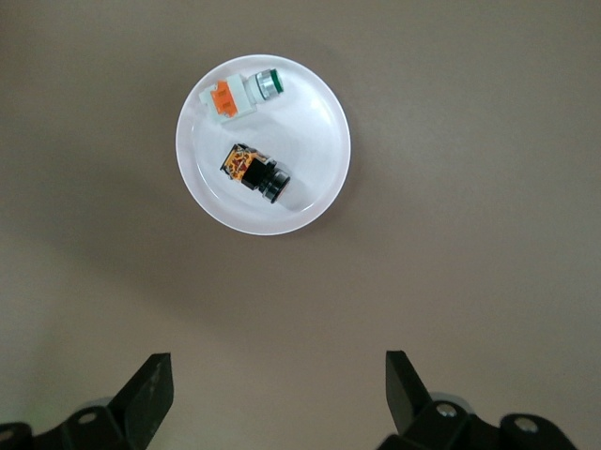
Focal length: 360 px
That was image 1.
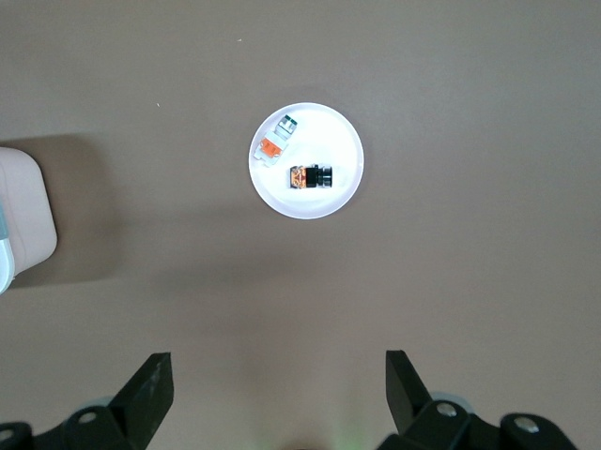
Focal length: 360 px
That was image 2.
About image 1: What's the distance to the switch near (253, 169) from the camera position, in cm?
37.0
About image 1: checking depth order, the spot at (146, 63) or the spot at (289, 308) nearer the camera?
spot at (146, 63)
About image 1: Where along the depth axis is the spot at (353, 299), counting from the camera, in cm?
42.9
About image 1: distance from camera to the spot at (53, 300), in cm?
47.0
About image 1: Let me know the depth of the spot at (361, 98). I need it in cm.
36.8
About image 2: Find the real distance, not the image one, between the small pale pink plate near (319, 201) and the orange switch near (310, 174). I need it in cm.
5.0
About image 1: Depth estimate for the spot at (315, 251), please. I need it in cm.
41.7
